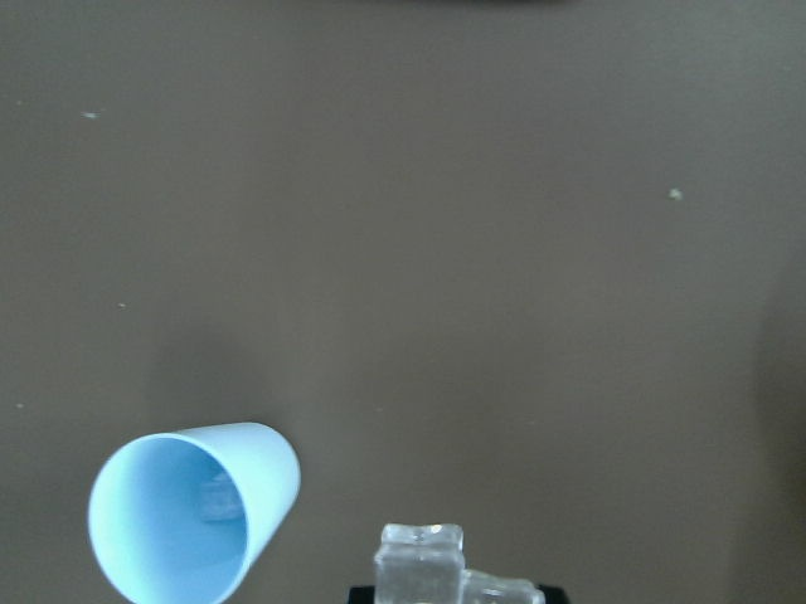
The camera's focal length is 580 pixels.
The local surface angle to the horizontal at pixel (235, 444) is 82 degrees.
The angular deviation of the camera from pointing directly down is 11 degrees.
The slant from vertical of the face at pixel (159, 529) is 6 degrees.
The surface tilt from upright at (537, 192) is 90 degrees.
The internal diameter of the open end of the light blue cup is 2.8 in.
